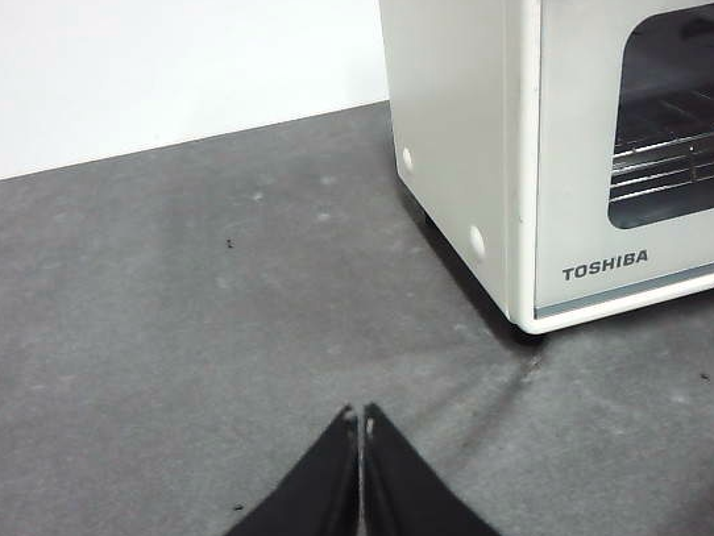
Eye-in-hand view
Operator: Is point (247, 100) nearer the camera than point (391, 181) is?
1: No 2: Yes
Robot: 1
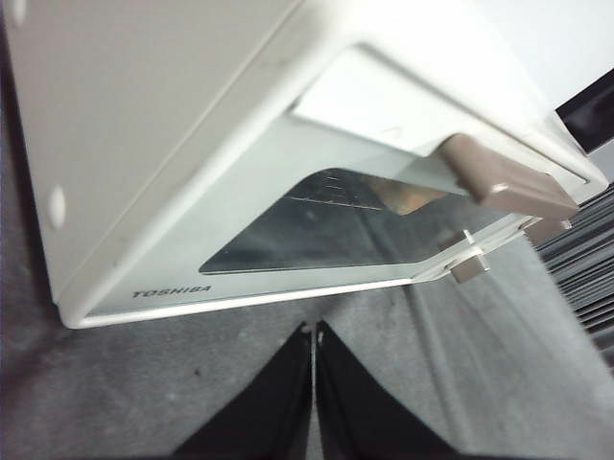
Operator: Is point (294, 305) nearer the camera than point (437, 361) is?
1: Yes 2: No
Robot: 1
